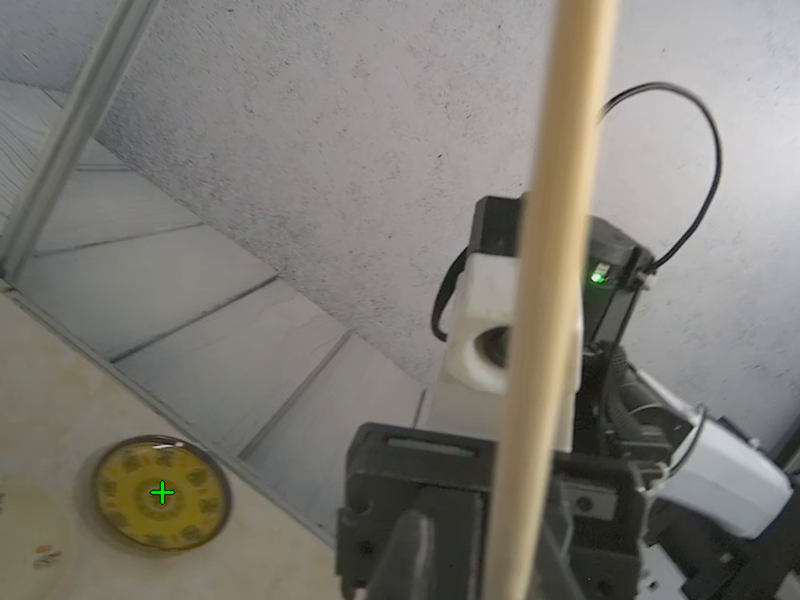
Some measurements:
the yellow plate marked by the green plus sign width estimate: 14.7 centimetres
